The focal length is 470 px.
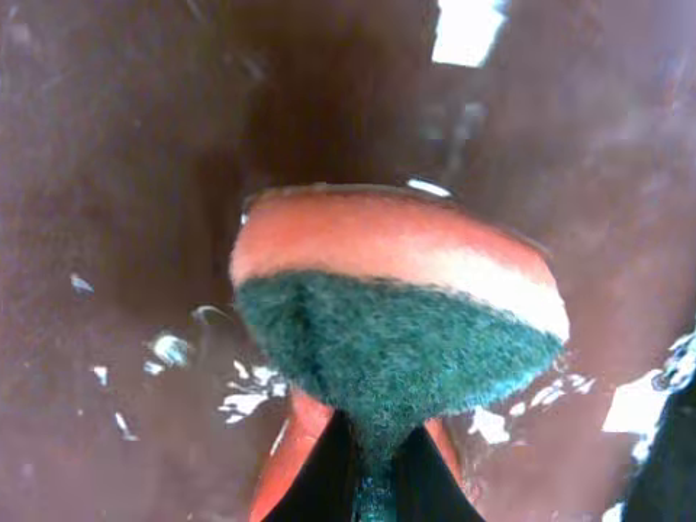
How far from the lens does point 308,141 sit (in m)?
0.081

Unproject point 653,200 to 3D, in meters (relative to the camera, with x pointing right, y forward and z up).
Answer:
(0.057, 0.085, 0.011)

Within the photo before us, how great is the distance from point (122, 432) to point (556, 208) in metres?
0.103

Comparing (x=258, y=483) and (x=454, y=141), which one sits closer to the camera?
(x=454, y=141)

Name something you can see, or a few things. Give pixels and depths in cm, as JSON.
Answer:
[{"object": "sponge", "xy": [395, 313], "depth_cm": 7.0}]

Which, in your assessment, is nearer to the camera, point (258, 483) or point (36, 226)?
point (36, 226)

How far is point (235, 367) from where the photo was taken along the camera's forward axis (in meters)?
0.100

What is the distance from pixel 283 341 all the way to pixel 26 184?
2.10 inches

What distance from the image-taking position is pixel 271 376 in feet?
0.330

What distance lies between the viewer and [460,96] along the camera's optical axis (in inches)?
3.07

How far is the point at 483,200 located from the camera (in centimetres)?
8.5

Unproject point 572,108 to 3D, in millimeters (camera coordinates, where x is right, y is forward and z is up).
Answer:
(38, 78, 26)

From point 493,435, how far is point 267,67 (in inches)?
3.59

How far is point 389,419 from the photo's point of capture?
7.6cm

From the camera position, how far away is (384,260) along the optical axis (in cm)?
7.1

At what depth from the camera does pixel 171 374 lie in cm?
10.1

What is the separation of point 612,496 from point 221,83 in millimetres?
132

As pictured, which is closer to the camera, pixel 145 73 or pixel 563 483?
pixel 145 73
